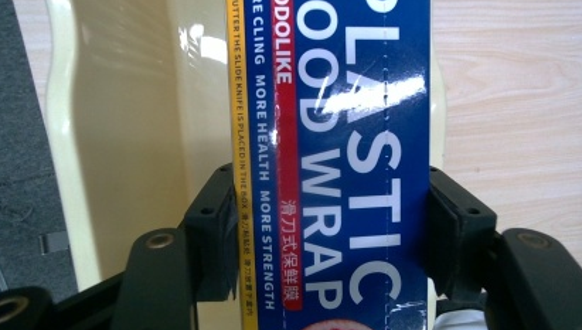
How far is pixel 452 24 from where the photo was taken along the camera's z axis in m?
0.284

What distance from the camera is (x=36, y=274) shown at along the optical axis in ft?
3.206

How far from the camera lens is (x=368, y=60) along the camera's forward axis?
3.15 inches

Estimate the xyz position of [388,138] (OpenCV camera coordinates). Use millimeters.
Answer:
(26, -7, 82)

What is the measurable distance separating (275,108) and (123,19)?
0.151 metres

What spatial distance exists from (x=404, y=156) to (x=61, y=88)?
135 mm

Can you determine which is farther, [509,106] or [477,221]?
[509,106]

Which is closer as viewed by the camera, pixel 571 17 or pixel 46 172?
pixel 571 17

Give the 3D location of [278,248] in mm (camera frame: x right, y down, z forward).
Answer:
(-3, 22, 83)

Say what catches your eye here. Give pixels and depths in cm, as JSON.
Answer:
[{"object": "box", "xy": [334, 165], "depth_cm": 8.2}]

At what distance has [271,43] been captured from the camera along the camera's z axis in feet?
0.257

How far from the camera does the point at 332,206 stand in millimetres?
82

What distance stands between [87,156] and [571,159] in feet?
1.468

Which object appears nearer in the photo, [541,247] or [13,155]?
[541,247]

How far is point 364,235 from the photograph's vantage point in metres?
0.083

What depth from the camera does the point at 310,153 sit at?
0.081 metres

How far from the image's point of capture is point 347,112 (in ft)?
0.266

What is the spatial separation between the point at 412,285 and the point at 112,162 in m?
0.147
